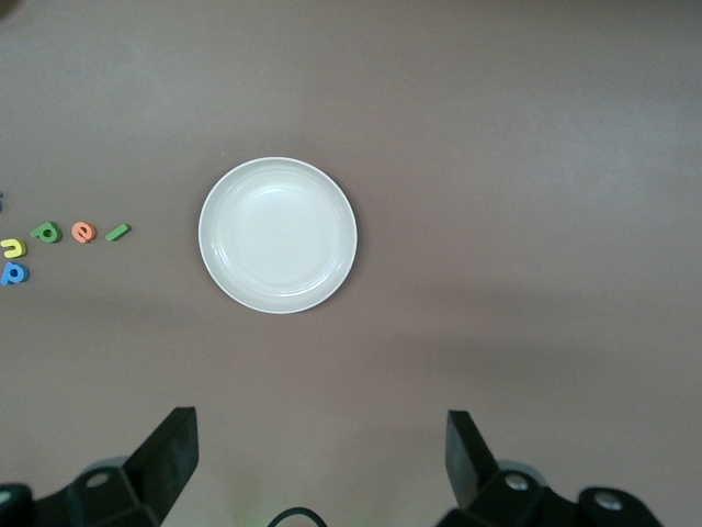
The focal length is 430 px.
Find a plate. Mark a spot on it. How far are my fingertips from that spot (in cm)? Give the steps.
Where the fingertips would meet: pixel (325, 419), depth ≈ 16.4 cm
Plate: pixel (279, 236), depth ≈ 55.4 cm
Ahead = object depth − fingertip depth = 55.4 − 16.4 = 39.0 cm
Right of the fingertips ≈ -8.6 cm
Down from the fingertips ≈ -9.7 cm
Distance = √(ahead² + right² + down²) = √(39.0² + (-8.6)² + (-9.7)²) = 41.1 cm
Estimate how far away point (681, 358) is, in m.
0.598
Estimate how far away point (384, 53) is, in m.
0.514
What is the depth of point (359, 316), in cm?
58.2
